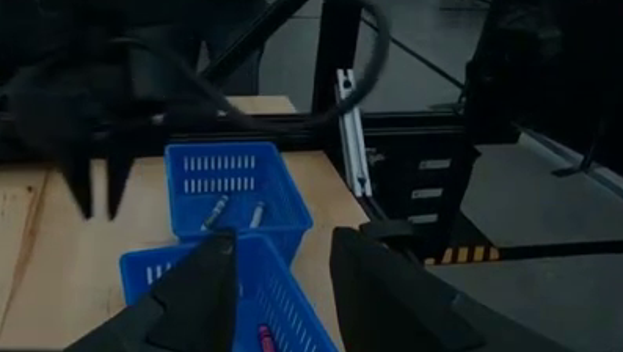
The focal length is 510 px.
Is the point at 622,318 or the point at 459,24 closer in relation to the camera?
the point at 622,318

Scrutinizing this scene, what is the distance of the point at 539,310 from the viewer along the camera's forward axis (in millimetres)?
1840

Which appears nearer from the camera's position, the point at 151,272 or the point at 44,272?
the point at 151,272

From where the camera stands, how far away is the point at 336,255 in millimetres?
103

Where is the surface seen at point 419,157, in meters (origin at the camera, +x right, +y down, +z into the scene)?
(0.141, -0.024, 0.704)

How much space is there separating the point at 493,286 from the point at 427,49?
2.378 m

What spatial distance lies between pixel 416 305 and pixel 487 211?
7.974ft

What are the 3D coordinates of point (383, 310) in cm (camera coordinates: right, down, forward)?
(1.1, 2.1, 8.1)

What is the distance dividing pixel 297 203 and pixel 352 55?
0.783 feet

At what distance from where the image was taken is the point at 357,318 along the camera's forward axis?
0.301 ft

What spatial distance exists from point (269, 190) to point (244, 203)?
0.107ft

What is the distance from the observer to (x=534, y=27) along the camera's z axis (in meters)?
0.668

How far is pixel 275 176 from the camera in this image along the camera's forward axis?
502 mm

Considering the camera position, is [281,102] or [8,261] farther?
[281,102]

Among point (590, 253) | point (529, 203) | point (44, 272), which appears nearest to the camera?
point (44, 272)

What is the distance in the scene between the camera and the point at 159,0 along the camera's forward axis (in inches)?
10.82

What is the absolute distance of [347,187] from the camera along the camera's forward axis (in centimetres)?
59.0

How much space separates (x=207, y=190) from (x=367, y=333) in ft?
1.487

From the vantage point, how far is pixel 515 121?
73.2 cm

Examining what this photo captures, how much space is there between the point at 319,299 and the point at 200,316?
372 mm

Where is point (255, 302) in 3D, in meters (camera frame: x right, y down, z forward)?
(-0.045, 0.099, 0.400)

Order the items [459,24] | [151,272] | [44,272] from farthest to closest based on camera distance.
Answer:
[459,24] → [44,272] → [151,272]

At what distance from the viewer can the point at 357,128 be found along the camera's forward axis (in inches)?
23.37
